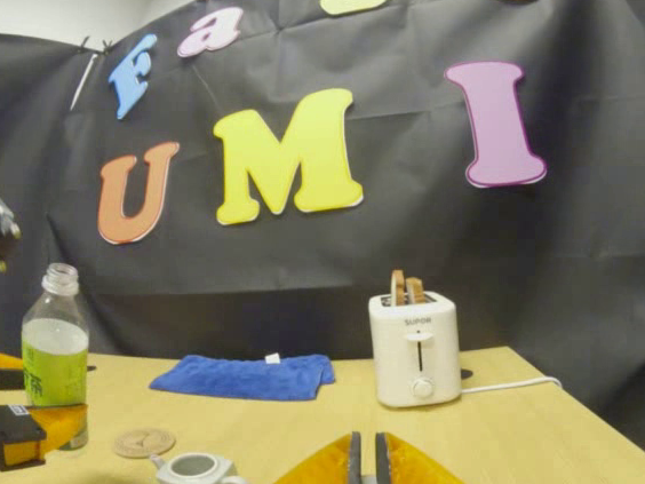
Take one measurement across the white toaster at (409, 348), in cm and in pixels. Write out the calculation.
Actual size ~ 11.9 cm
Opposite edges: (373, 352), (457, 345)
Size in pixels = sqrt((457 - 373)**2 + (352 - 345)**2) = 84 px
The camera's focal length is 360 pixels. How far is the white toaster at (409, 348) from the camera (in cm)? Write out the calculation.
Distance = focal length * actual size / size in pixels = 360 * 11.9 / 84 = 51.0 cm
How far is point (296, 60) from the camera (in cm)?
75.3
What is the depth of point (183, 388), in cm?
58.1
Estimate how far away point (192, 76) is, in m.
0.82
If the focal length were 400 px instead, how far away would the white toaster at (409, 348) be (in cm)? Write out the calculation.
Distance = focal length * actual size / size in pixels = 400 * 11.9 / 84 = 56.7 cm
